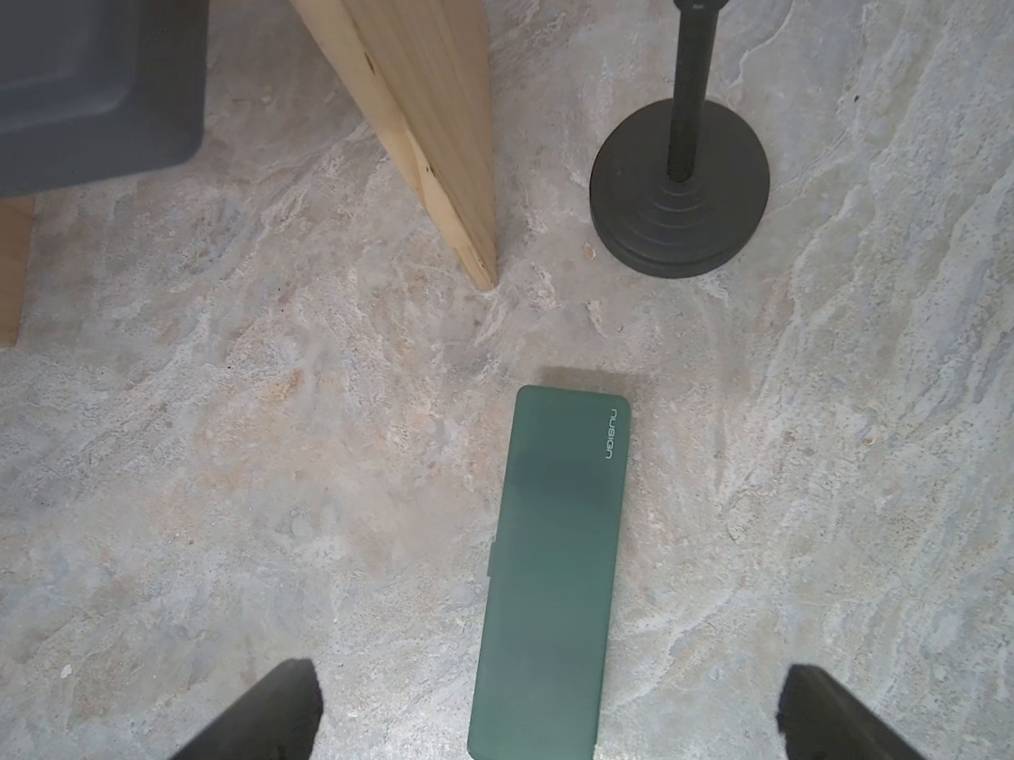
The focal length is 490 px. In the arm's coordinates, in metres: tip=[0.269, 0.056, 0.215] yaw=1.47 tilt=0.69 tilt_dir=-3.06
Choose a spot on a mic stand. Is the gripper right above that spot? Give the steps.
Mic stand: pixel (682, 193)
Spot straight below the gripper: (598, 577)
Error right in the picture ≈ 0.057 m
Error up in the picture ≈ 0.216 m
Picture right, in the arm's axes = (cos(yaw), sin(yaw)) = (cos(1.47), sin(1.47)) = (0.101, 0.995)
Picture up, in the arm's axes = (-sin(yaw), cos(yaw)) = (-0.995, 0.101)
Move = error right × picture right + error up × picture up = 0.057 × (0.101, 0.995) + 0.216 × (-0.995, 0.101) = (-0.209, 0.079) m
New position = tip + move = (0.269, 0.056) + (-0.209, 0.079) = (0.060, 0.135) m
Length of the move = √((-0.209)² + 0.079²) = 0.223 m
Lined up (within 0.02 m)? 0.223 ≥ 0.02, so no
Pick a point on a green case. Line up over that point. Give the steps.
Green case: pixel (549, 585)
Spot straight below the gripper: (598, 577)
Error right in the picture ≈ -0.028 m
Error up in the picture ≈ -0.005 m
Picture right, in the arm's axes = (cos(yaw), sin(yaw)) = (cos(1.47), sin(1.47)) = (0.101, 0.995)
Picture up, in the arm's axes = (-sin(yaw), cos(yaw)) = (-0.995, 0.101)
Move = error right × picture right + error up × picture up = -0.028 × (0.101, 0.995) + (-0.005) × (-0.995, 0.101) = (0.002, -0.028) m
New position = tip + move = (0.269, 0.056) + (0.002, -0.028) = (0.271, 0.028) m
Length of the move = √(0.002² + (-0.028)²) = 0.028 m
Lined up before the move (within 0.02 m)? 0.028 ≥ 0.02, so no
